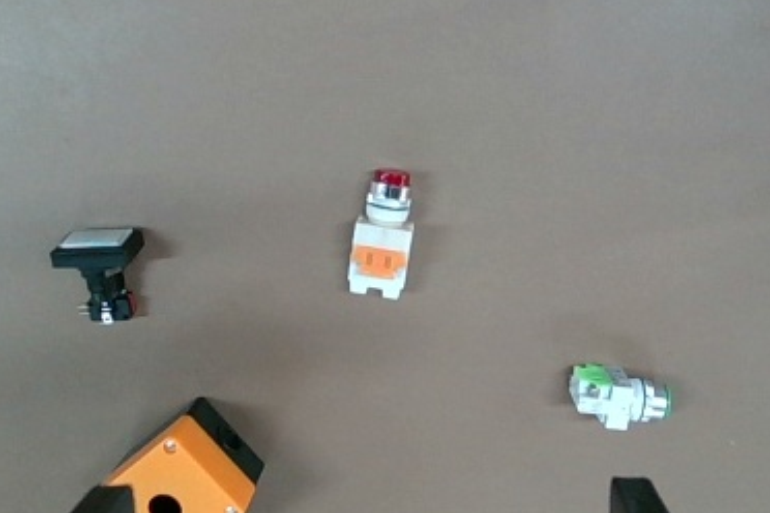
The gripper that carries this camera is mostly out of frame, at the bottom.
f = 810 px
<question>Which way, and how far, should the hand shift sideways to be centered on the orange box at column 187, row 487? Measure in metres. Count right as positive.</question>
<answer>-0.143</answer>
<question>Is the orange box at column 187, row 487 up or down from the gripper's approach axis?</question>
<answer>down</answer>
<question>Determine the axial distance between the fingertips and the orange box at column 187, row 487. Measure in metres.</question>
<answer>0.328</answer>
